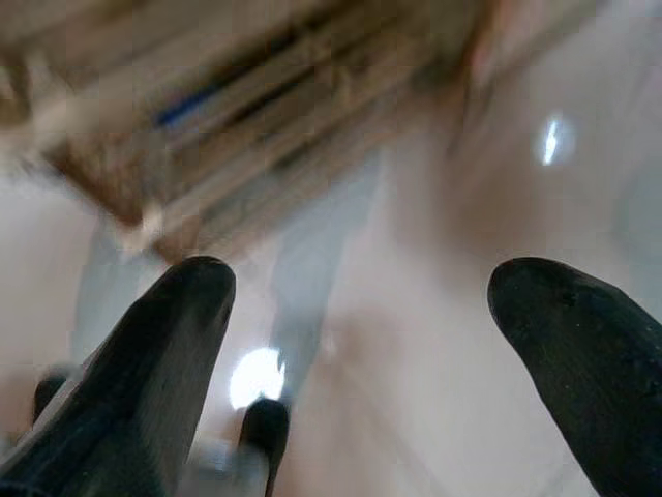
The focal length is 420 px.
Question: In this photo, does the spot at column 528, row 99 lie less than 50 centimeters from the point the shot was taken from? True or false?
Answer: false

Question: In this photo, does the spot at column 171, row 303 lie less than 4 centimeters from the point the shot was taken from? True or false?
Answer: false

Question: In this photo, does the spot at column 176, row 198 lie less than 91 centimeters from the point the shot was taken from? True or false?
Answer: true

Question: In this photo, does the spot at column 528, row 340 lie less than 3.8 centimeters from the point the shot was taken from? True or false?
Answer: false

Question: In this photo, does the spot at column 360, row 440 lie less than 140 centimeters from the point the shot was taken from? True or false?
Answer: true

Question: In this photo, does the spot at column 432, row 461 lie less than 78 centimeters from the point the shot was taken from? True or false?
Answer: true

